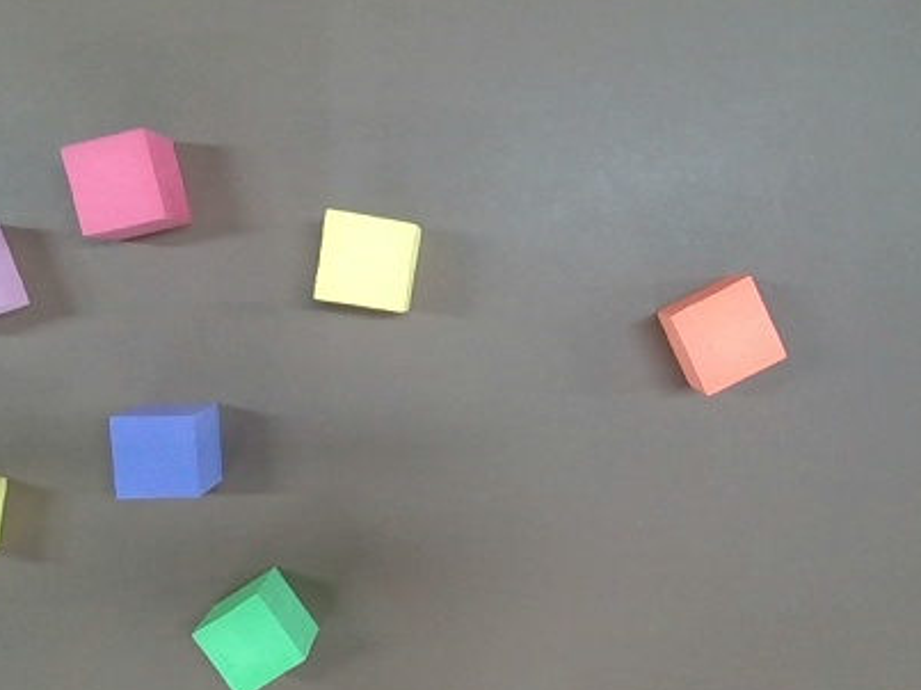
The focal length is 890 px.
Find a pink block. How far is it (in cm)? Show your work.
Pixel: (129, 188)
Edge pixels: (74, 197), (178, 173)
Apparent size = √((178 − 74)² + (197 − 173)²) = 107 px
True size ≈ 7.0 cm
Depth = focal length × true size / apparent size = 890 × 7.0 / 107 = 58.2 cm
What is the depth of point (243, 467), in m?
0.68
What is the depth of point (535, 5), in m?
0.62
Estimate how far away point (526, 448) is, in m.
0.67
